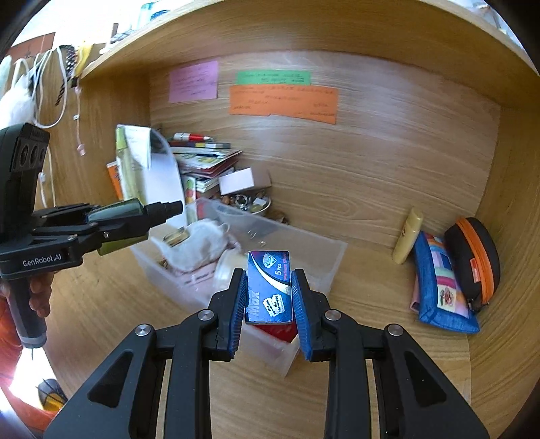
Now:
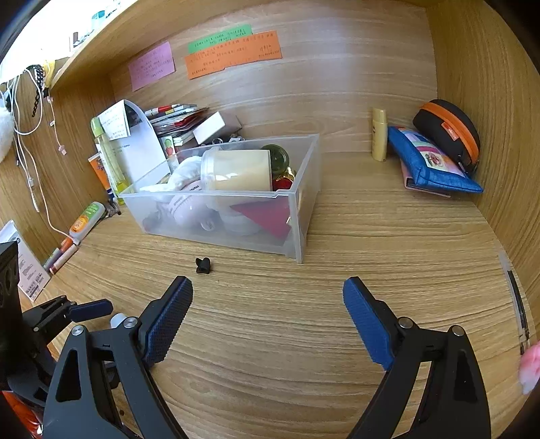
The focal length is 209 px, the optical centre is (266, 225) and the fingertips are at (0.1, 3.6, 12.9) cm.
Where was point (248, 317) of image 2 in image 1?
[227, 410]
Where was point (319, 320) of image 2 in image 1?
[283, 429]
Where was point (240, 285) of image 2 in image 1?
[227, 381]
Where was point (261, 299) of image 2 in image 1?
[241, 399]
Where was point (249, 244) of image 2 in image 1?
[244, 347]
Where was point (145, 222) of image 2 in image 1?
[149, 270]
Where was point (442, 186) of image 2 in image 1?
[442, 327]
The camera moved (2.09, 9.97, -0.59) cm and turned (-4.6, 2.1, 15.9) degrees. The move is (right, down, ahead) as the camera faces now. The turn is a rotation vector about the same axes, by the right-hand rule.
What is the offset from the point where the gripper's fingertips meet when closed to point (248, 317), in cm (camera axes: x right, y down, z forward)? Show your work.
Same point in image 1: (227, 410)
Lens distortion: too large to triangulate
Estimated depth ≈ 16.2 cm
Right of the camera ≈ -1.5 cm
Down from the camera ≈ 7.7 cm
From the fingertips = (right, down, depth) - fingertips = (-1.5, 7.7, 16.2) - (0.1, 3.6, 12.9) = (-1.6, 4.1, 3.3) cm
Between the fingers? no
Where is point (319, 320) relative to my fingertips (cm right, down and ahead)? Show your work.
Same point in image 1: (283, 429)
Lens distortion: too large to triangulate
Estimated depth ≈ 14.9 cm
Right of the camera ≈ 4.1 cm
Down from the camera ≈ 7.5 cm
From the fingertips = (right, down, depth) - fingertips = (4.1, 7.5, 14.9) - (0.1, 3.6, 12.9) = (4.0, 3.9, 2.0) cm
Between the fingers? no
